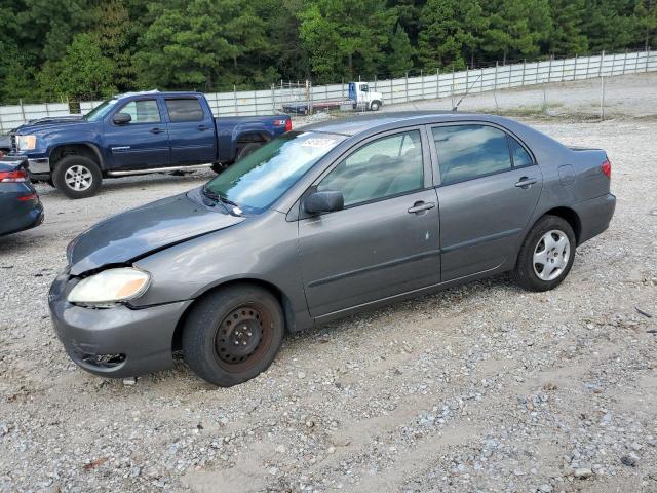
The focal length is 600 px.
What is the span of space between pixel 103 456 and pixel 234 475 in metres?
0.75

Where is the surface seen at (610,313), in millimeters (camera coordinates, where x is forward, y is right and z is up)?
(4758, 2235, -533)

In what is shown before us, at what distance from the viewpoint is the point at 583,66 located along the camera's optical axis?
2264 inches

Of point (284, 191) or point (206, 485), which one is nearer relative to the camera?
point (206, 485)

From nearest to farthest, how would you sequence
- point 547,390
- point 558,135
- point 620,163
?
point 547,390, point 620,163, point 558,135

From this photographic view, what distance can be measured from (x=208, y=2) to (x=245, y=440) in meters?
53.8

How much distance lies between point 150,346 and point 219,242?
0.73 metres

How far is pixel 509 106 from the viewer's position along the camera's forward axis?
3294cm

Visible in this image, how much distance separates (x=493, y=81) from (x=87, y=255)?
5373cm

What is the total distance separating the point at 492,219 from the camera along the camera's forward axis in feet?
15.3

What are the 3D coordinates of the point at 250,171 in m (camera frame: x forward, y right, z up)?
(4.66, -0.60, 0.59)

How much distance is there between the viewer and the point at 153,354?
355cm

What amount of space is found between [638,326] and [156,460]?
3556 mm

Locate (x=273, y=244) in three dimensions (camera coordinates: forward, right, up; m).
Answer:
(3.79, -0.35, 0.01)

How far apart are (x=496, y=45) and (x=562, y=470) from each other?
72095 mm

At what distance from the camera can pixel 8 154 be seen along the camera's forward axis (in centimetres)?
1178

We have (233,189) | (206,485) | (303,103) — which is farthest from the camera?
(303,103)

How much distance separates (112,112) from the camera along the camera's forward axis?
1091 centimetres

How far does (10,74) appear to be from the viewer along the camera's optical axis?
52812mm

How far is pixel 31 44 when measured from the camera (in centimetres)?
5597

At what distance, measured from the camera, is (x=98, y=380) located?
4.02 meters

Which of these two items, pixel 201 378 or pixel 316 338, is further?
pixel 316 338

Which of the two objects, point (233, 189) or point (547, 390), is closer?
point (547, 390)
